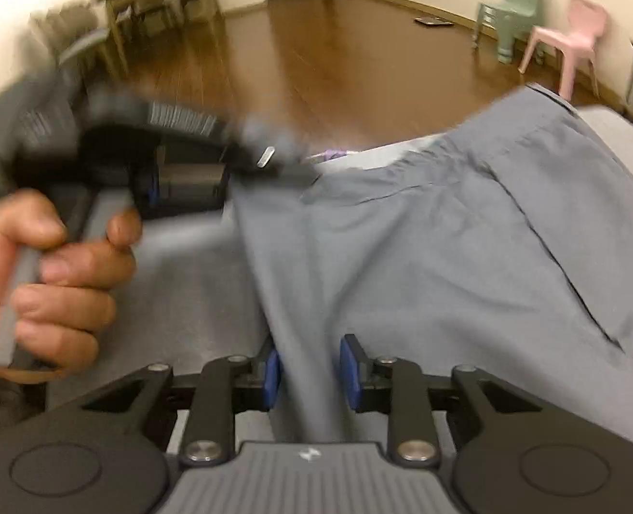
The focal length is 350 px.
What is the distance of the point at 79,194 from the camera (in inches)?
6.71

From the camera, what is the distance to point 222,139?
7.34 inches

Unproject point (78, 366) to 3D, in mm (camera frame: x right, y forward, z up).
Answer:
(-119, 151, -54)

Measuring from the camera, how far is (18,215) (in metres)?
0.134

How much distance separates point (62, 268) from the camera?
14.6 centimetres

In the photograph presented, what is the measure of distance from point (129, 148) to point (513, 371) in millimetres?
221

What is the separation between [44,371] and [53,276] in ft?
0.160

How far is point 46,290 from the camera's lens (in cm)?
13.8

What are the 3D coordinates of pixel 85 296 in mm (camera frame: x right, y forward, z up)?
(-114, 155, -18)

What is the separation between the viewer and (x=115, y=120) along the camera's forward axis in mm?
146

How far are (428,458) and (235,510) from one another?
0.035m

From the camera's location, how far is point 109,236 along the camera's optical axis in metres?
0.173

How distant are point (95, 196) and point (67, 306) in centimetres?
6.7

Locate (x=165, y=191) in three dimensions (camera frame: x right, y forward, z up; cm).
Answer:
(-8.5, 19.6, 3.8)

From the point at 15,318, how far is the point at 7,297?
1.3 cm

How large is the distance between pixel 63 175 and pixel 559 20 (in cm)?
248.7

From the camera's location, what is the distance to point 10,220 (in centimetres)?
13.2

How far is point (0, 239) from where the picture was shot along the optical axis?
0.434 feet
